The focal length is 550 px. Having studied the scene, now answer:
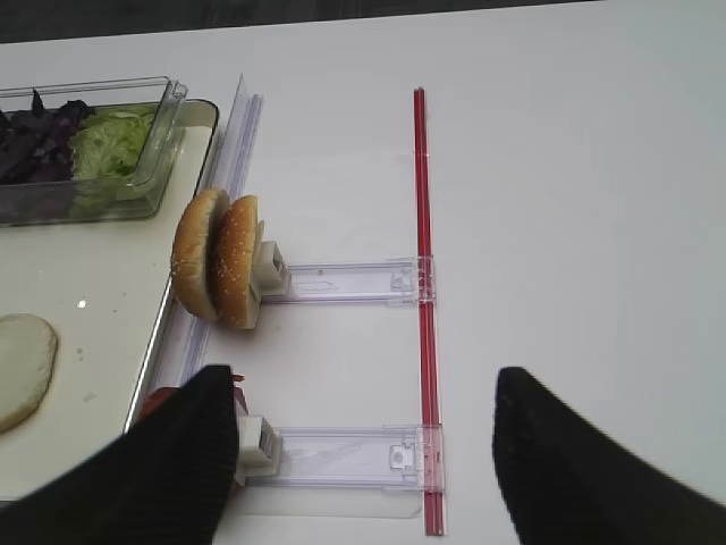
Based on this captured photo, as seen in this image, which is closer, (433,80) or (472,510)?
(472,510)

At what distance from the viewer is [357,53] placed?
1.915ft

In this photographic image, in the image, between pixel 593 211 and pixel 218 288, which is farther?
pixel 593 211

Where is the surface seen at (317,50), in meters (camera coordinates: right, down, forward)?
(-0.053, -0.219, 0.595)

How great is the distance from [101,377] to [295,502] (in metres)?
0.159

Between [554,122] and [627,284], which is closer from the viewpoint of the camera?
[627,284]

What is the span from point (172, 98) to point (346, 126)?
153 mm

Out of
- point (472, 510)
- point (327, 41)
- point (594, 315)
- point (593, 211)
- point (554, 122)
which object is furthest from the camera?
point (327, 41)

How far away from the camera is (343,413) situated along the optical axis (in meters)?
0.351

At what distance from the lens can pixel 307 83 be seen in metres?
0.562

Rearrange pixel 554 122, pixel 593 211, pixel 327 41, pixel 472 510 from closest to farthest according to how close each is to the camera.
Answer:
pixel 472 510
pixel 593 211
pixel 554 122
pixel 327 41

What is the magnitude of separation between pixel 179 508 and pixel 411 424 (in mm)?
271

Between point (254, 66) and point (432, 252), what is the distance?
1.021 ft

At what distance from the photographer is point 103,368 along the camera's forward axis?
0.380 meters

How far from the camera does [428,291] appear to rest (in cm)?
39.7

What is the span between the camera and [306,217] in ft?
1.485

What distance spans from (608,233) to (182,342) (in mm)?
321

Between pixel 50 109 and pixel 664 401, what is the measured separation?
54.7cm

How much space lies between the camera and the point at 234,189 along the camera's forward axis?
0.480 meters

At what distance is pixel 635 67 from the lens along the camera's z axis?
0.533m

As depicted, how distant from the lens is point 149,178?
436mm

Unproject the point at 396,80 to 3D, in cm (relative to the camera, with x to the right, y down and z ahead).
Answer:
(3.0, -17.4, 55.2)

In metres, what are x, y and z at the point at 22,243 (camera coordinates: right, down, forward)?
(-0.281, -0.010, 0.456)
